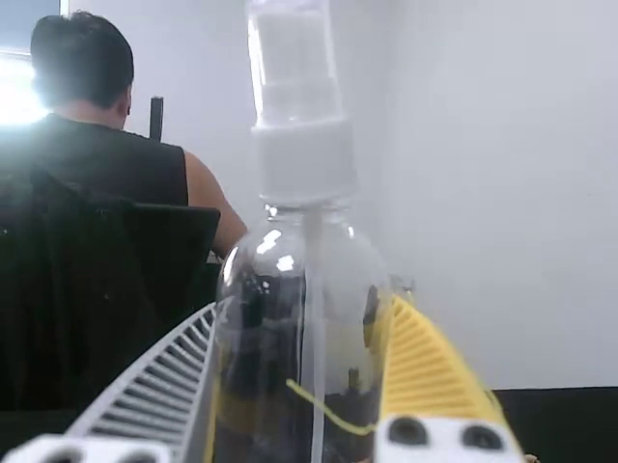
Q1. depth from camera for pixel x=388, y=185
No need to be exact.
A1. Approx. 1.54 m.

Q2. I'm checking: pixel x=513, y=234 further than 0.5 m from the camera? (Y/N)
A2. Y.

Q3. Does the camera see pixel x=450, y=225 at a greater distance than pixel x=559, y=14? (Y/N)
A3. Y.

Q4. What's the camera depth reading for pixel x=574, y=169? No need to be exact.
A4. Approx. 0.83 m.

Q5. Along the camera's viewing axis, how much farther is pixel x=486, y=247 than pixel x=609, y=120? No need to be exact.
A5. Approx. 0.29 m.

